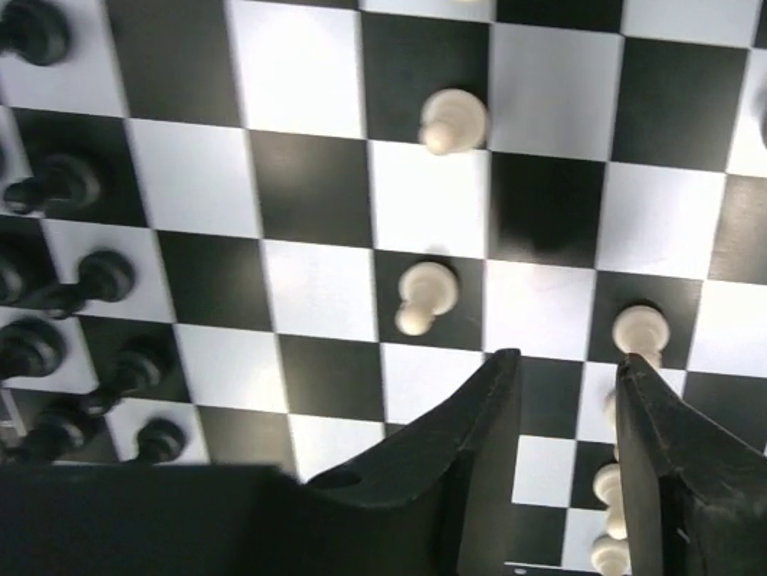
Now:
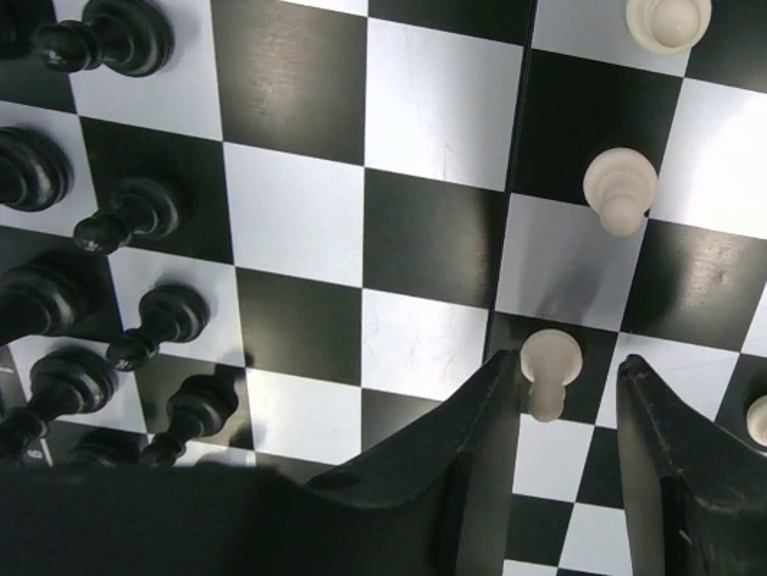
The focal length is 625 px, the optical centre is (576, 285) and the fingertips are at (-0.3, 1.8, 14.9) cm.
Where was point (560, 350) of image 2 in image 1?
[434, 278]
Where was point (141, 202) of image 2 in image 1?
[62, 173]
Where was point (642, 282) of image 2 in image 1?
[498, 211]
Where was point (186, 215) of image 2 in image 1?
[108, 188]
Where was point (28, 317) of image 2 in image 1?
out of view
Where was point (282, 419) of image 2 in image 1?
[213, 371]
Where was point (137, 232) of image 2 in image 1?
[60, 200]
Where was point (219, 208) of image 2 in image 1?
[131, 177]
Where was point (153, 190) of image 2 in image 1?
[73, 165]
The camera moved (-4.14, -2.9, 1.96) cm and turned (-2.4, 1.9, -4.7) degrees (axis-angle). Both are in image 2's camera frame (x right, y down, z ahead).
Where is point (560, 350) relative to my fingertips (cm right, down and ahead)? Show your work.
Same point in image 1: (434, 278)
Lens distortion: small
With the camera's turn undone = (434, 278) rotated by (2.4, -1.9, 4.7) degrees = (414, 239)
Shift in x = 414 - 560 = -146 px
Pixels from centre = 414 - 576 = -162 px
Depth = (focal length * move right - pixels from centre * move ahead) / shift = (625 * (-4.14) - (-162) * 1.96) / (-146) = (-2587.5 - (-317.52)) / (-146) = -2269.98 / (-146) = 15.5 cm
Right of the camera = (x - centre x) * depth / focal length = (560 - 576) * 15.5 / 625 = -0.4 cm
Down from the camera = (y - centre y) * depth / focal length = (350 - 285) * 15.5 / 625 = 1.6 cm
From the fingertips = (right, down, depth) - fingertips = (-0.4, 1.6, 15.5) - (-0.3, 1.8, 14.9) = (-0.1, -0.2, 0.6) cm
Between the fingers? maybe
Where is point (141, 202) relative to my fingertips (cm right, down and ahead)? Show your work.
Same point in image 1: (62, 173)
Lens distortion: small
With the camera's turn undone = (62, 173) rotated by (2.4, -1.9, 4.7) degrees = (33, 98)
Shift in x = 33 - 141 = -108 px
Pixels from centre = 33 - 576 = -543 px
Depth = (focal length * move right - pixels from centre * move ahead) / shift = (625 * (-4.14) - (-543) * 1.96) / (-108) = (-2587.5 - (-1064.28)) / (-108) = -1523.22 / (-108) = 14.1 cm
Right of the camera = (x - centre x) * depth / focal length = (141 - 576) * 14.1 / 625 = -9.8 cm
Down from the camera = (y - centre y) * depth / focal length = (202 - 285) * 14.1 / 625 = -1.9 cm
From the fingertips = (right, down, depth) - fingertips = (-9.8, -1.9, 14.1) - (-0.3, 1.8, 14.9) = (-9.5, -3.7, -0.8) cm
Between the fingers? no
